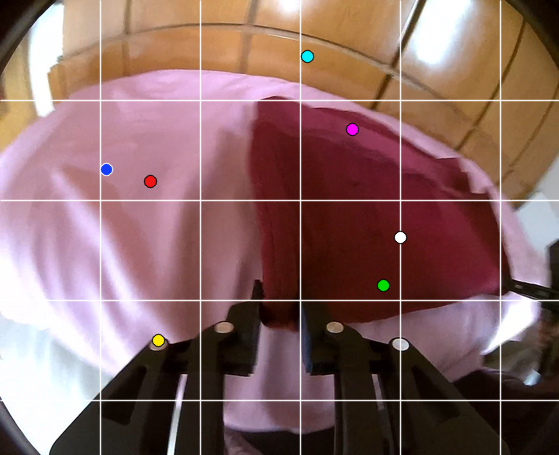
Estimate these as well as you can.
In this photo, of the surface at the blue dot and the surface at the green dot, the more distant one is the surface at the blue dot.
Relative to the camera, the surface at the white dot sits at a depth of 17.5 centimetres.
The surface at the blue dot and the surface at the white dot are 34.3 centimetres apart.
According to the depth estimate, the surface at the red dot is 20.3 centimetres from the camera.
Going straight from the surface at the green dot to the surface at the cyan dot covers 56.7 centimetres.
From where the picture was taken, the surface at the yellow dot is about 6.2 centimetres away.
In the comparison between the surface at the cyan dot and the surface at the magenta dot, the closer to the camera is the surface at the magenta dot.
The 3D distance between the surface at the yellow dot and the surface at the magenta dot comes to 31.1 centimetres.
